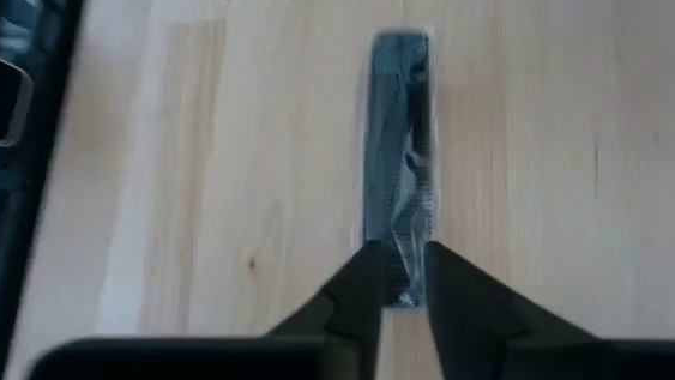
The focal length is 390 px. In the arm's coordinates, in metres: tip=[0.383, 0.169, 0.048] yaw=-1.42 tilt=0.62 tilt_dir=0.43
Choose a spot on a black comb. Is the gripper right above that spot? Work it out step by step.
Black comb: at (401, 134)
Spot straight below the gripper: (421, 267)
Error right in the picture ≈ -0.005 m
Error up in the picture ≈ 0.050 m
Picture right, in the arm's axes = (cos(yaw), sin(yaw)) = (cos(-1.42), sin(-1.42)) = (0.150, -0.989)
Picture up, in the arm's axes = (-sin(yaw), cos(yaw)) = (0.989, 0.150)
Move = error right × picture right + error up × picture up = -0.005 × (0.150, -0.989) + 0.050 × (0.989, 0.150) = (0.049, 0.012) m
Target = tip + move = (0.383, 0.169) + (0.049, 0.012) = (0.432, 0.181) m
Distance to move = √(0.049² + 0.012²) = 0.050 m
Lined up (within 0.02 m)? 0.050 ≥ 0.02, so no
